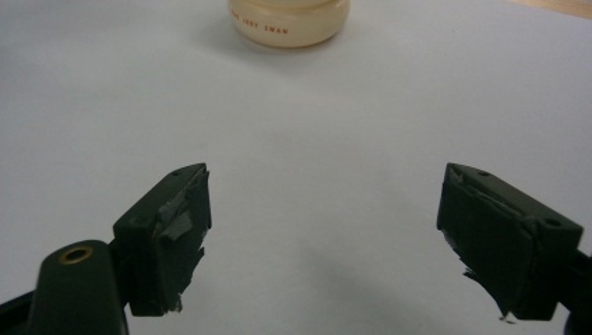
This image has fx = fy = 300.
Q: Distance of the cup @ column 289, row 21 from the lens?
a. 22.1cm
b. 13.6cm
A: a
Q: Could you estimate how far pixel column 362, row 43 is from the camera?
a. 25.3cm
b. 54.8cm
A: a
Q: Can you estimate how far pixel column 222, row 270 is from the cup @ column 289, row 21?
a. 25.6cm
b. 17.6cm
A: b
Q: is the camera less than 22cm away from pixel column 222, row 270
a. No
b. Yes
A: b
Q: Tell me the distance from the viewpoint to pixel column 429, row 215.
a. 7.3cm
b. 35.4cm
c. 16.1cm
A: c
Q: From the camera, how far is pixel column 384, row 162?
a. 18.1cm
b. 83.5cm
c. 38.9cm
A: a
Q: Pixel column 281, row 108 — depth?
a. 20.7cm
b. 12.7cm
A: a
